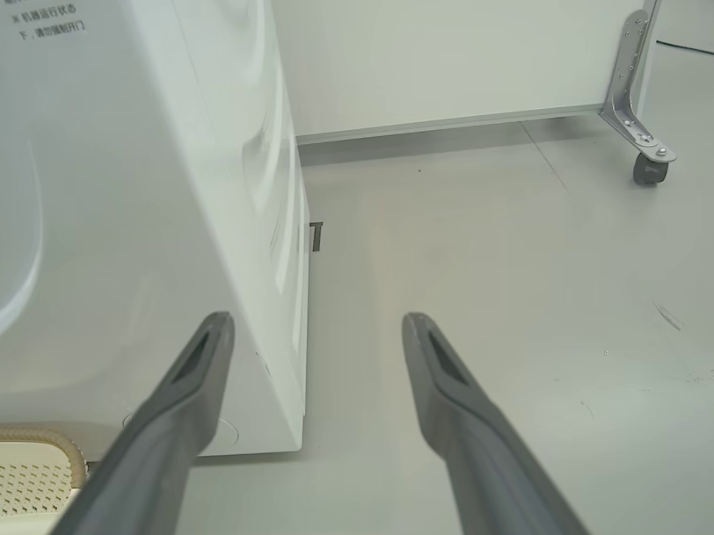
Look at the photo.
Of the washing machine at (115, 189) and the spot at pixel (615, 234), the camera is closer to the washing machine at (115, 189).
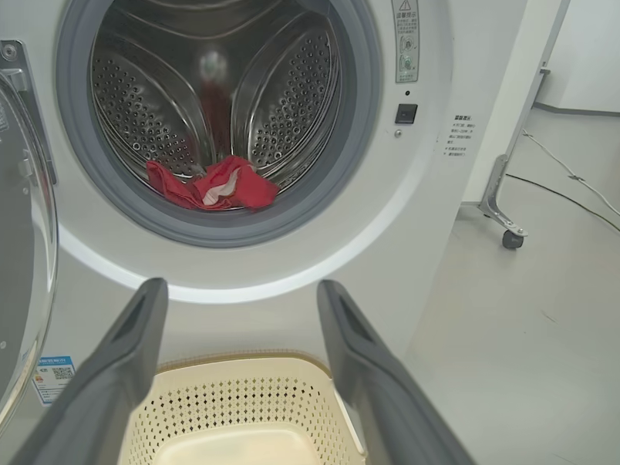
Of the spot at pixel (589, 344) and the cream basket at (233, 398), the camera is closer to the cream basket at (233, 398).
